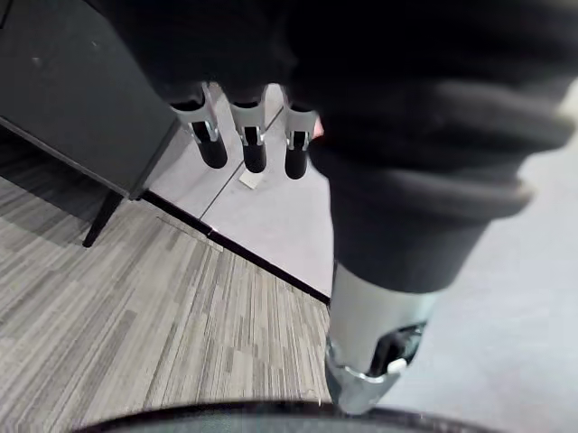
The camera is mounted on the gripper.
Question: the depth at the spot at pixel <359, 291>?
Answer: 2.7 in.

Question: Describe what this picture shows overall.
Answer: A robotic hand with black and silver fingers reaches in from the top of the view, tilted over an indoor floor. Part of the floor has a streaky striped pattern and part is pale and smooth, with a dark strip between them. A piece of furniture stands at the upper left.

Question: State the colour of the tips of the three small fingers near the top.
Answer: The tips of the three small fingers are black.

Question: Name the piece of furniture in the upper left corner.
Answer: A dark cabinet on legs

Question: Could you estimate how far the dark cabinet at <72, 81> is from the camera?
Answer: 20.5 in.

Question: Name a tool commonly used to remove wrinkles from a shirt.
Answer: A clothes iron

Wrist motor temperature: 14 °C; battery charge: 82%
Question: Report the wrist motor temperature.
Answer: The wrist motor temperature is 14 °C.

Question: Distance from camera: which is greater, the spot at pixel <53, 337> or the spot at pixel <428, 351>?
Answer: The spot at pixel <428, 351>.

